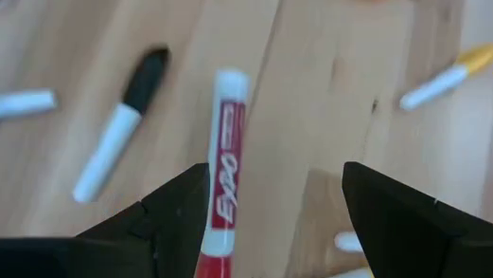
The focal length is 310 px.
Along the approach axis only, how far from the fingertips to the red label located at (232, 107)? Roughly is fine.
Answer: It's 6 centimetres.
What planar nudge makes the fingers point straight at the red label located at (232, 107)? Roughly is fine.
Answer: 2 centimetres to the left and 1 centimetre up.
